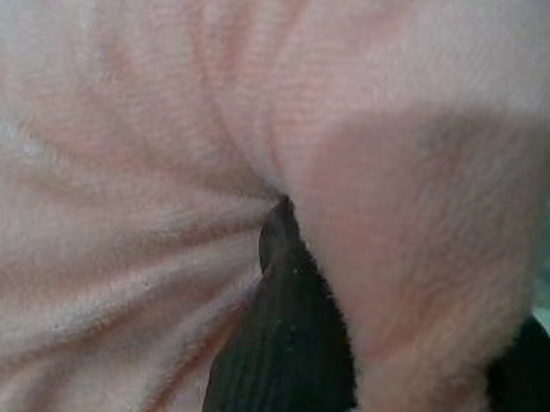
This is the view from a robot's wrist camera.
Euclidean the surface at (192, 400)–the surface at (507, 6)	7 cm
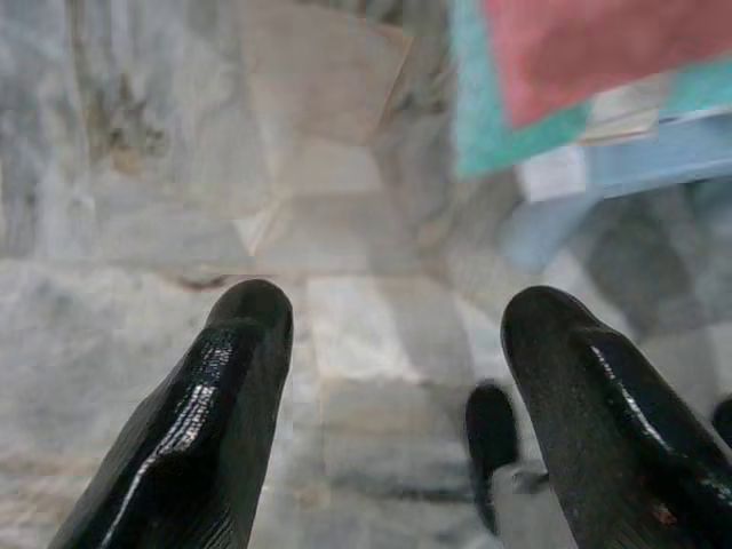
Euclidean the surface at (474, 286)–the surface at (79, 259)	69 cm
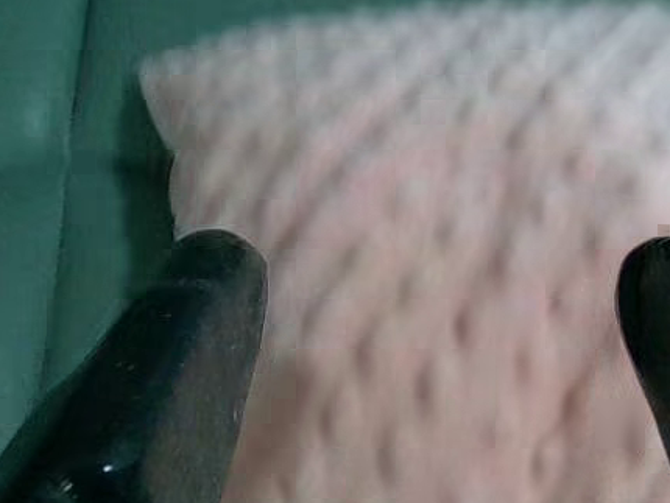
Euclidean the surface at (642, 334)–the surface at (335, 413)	9 cm
